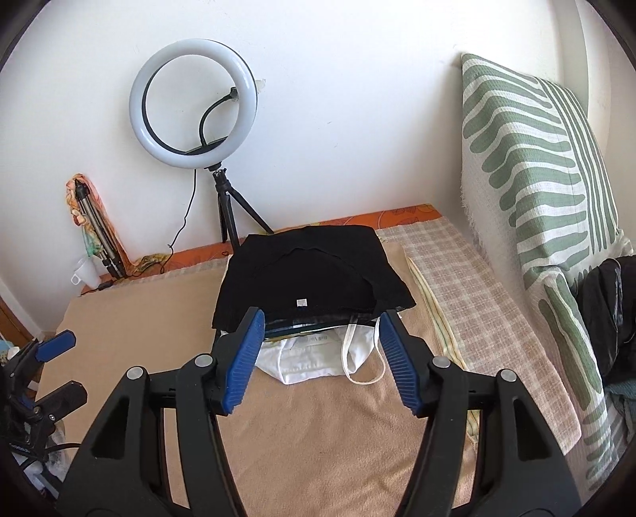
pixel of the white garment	(310, 358)
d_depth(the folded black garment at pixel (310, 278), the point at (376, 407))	9.2 centimetres
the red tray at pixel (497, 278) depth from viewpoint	Not in this picture
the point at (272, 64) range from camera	35.5 centimetres
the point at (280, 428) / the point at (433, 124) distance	63.1 centimetres
